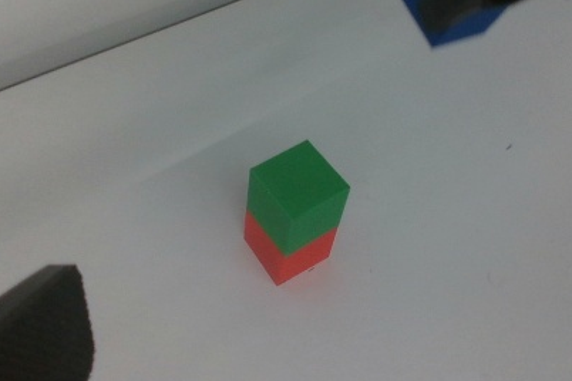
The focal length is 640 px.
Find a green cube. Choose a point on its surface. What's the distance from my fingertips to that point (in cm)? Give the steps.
Where the fingertips would meet: at (338, 300), depth ≈ 11.9 cm
Green cube: at (298, 186), depth ≈ 42.8 cm
Forward = object depth - fingertip depth = 42.8 - 11.9 = 30.9 cm
Right of the fingertips ≈ -1.7 cm
Down from the fingertips ≈ -0.1 cm
Distance = √(forward² + right² + down²) = √(30.9² + (-1.7)² + (-0.1)²) = 30.9 cm
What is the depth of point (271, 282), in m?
0.48
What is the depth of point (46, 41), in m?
0.64
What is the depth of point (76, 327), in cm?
11.4
